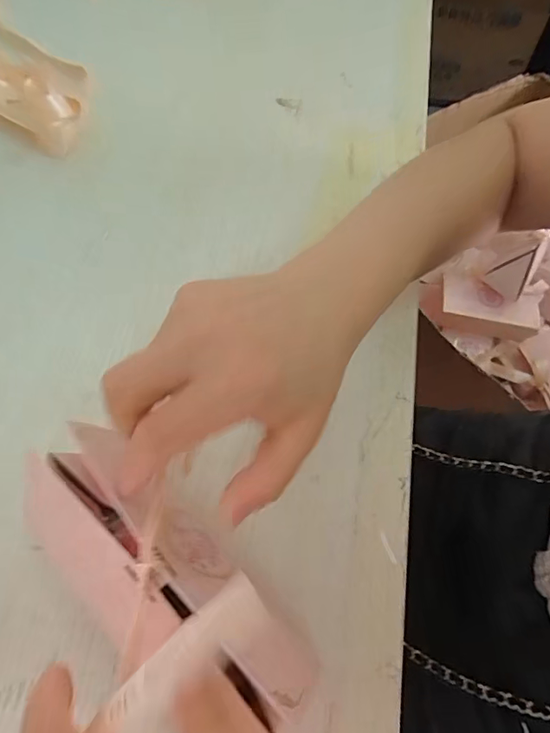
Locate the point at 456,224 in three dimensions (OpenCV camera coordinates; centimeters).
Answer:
(10.8, -8.5, 28.8)

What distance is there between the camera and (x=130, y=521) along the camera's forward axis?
0.671 feet

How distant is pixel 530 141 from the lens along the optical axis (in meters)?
0.306

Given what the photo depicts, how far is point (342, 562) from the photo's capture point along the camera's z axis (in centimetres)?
28.1

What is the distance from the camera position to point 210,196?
16.41 inches

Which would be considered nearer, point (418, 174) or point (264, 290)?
point (264, 290)

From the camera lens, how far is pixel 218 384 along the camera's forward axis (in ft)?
0.611

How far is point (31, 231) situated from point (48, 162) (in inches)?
2.94

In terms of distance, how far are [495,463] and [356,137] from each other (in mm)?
321

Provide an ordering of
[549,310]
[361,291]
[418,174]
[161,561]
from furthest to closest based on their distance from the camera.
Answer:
[549,310] → [418,174] → [361,291] → [161,561]

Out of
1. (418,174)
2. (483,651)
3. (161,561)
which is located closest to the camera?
(161,561)

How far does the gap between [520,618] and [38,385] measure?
38.2cm

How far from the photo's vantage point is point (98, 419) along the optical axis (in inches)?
12.46

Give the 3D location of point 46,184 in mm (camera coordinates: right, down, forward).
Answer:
(-192, -153, 402)

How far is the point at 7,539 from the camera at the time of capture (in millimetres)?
280

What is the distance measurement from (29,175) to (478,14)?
51.80 inches

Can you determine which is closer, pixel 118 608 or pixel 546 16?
pixel 118 608

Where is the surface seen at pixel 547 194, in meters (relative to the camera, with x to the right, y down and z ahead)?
(0.176, -0.111, 0.312)

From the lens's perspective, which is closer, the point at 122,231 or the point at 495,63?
the point at 122,231

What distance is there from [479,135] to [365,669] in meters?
0.328

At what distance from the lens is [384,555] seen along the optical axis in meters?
0.281

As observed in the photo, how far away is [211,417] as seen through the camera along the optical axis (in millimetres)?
188

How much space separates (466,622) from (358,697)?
16.3cm
